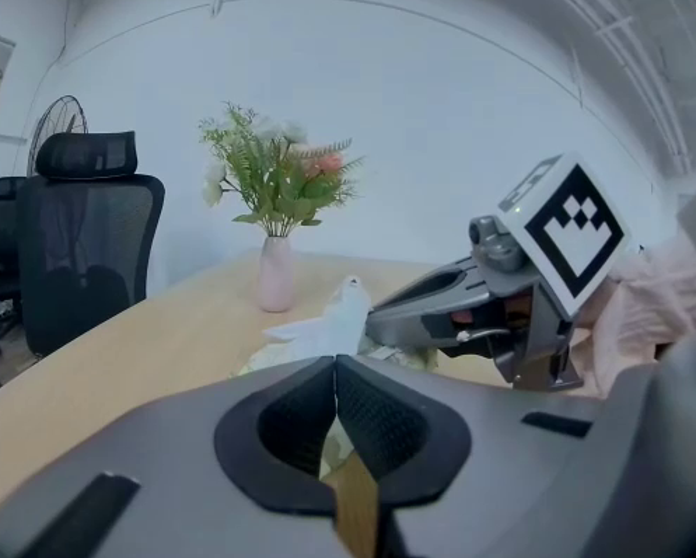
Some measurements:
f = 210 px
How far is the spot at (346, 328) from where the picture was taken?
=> approximately 16 cm
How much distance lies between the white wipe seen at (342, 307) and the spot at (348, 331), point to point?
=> approximately 2 cm
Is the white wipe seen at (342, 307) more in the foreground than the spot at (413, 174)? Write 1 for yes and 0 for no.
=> 1
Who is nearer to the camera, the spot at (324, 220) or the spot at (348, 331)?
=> the spot at (348, 331)
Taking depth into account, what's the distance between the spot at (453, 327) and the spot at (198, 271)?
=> approximately 104 cm
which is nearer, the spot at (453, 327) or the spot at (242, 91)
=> the spot at (453, 327)
